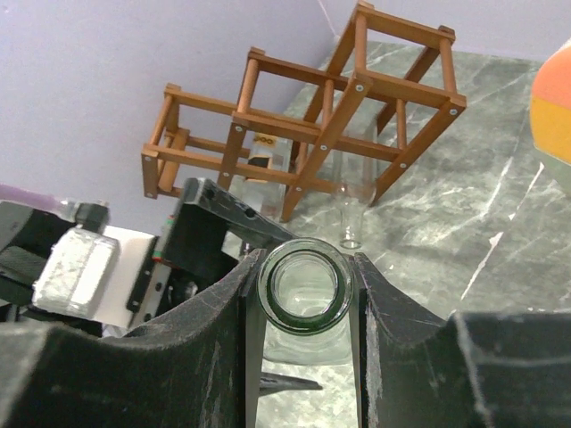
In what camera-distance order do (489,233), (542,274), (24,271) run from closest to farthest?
1. (24,271)
2. (542,274)
3. (489,233)

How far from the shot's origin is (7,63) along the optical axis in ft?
1.796

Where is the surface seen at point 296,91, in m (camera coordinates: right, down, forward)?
(0.026, -0.270, 0.852)

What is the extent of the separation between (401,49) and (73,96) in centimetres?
55.9

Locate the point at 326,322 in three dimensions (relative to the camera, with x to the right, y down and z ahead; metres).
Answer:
(0.012, 0.032, 0.115)

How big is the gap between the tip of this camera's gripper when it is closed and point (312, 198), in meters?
0.507

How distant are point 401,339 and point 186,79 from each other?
713mm

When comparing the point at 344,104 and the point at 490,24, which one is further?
the point at 490,24

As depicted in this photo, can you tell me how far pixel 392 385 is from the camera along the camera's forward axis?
5.8 cm

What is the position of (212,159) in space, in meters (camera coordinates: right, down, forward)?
(-0.099, -0.076, 0.552)

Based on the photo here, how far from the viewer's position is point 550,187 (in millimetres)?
445

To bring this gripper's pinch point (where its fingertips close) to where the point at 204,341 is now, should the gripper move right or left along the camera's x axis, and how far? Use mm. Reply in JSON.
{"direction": "left", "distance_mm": 25}

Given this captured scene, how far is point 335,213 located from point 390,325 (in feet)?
1.779

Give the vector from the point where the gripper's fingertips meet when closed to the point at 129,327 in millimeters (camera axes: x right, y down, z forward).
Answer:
(-104, 51, 96)

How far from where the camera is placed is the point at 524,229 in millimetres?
440

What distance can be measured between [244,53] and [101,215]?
0.610 m

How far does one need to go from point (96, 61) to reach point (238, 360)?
24.97 inches

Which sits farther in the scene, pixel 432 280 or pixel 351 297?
pixel 432 280

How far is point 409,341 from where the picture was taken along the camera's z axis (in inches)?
2.44

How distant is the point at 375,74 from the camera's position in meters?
0.382

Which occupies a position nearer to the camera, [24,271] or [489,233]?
[24,271]

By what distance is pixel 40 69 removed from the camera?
570mm

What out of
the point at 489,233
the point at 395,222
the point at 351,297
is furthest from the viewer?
the point at 395,222

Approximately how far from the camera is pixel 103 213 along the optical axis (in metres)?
0.221

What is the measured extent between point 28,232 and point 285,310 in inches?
8.31

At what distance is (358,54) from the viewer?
0.400m

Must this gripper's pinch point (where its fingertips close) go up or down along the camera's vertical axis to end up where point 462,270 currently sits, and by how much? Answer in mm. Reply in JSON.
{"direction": "down", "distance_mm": 52}
